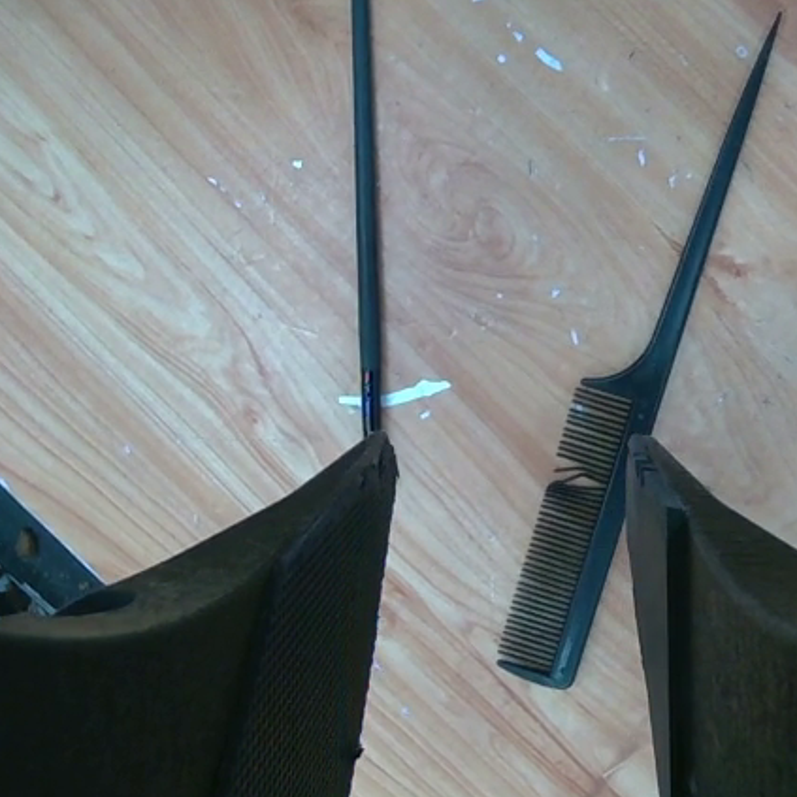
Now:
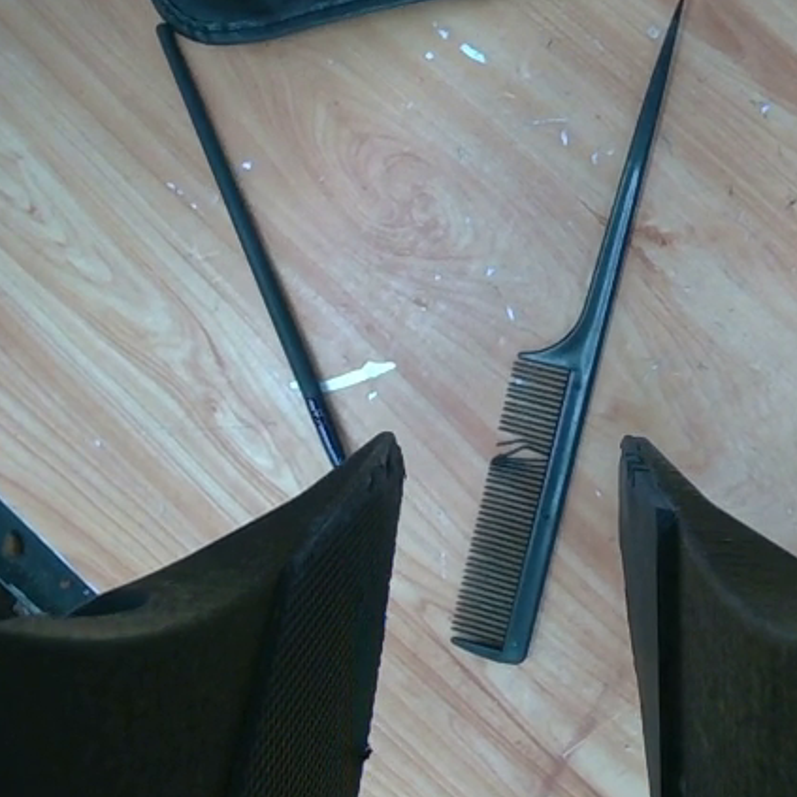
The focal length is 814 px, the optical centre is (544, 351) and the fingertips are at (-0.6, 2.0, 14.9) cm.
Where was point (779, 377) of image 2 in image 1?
out of view
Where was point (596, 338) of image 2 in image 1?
[663, 366]
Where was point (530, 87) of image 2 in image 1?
[608, 101]
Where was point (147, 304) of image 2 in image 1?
[184, 306]
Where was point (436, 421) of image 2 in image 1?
[491, 444]
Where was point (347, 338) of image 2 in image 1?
[401, 354]
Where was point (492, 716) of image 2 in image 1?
[534, 737]
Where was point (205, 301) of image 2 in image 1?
[248, 306]
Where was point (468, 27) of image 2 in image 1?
[544, 30]
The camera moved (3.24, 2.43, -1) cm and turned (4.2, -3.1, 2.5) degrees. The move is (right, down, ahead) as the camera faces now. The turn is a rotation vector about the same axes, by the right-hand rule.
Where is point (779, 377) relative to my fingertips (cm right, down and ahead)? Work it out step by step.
Match in image 1: out of view, so can't triangulate
Estimated depth ≈ 23.9 cm
Right of the camera = (x − centre x) × depth ÷ focal length = (779 − 544) × 23.9 ÷ 814 = 6.9 cm
Down from the camera = (y − centre y) × depth ÷ focal length = (377 − 351) × 23.9 ÷ 814 = 0.8 cm
Offset = (right, down, depth) − fingertips = (6.9, 0.8, 23.9) − (-0.6, 2.0, 14.9) = (7.5, -1.2, 9.0) cm
Between the fingers? no
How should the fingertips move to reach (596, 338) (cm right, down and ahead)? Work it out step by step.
Match in image 1: (663, 366)
Lens distortion: small
With the camera's turn undone = (663, 366) rotated by (-4.2, 3.1, -2.5) degrees = (711, 420)
Shift in x = 711 − 596 = 115 px
Pixels from centre = 711 − 544 = 167 px
Depth = (focal length × move right − pixels from centre × move ahead) ÷ shift = (814 × 3.24 − 167 × (-1)) ÷ 115 = (2637.36 − (-167)) ÷ 115 = 2804.36 ÷ 115 = 24.4 cm
Right of the camera = (x − centre x) × depth ÷ focal length = (596 − 544) × 24.4 ÷ 814 = 1.6 cm
Down from the camera = (y − centre y) × depth ÷ focal length = (338 − 351) × 24.4 ÷ 814 = -0.4 cm
Offset = (right, down, depth) − fingertips = (1.6, -0.4, 24.4) − (-0.6, 2.0, 14.9) = (2.2, -2.4, 9.5) cm
Between the fingers? no
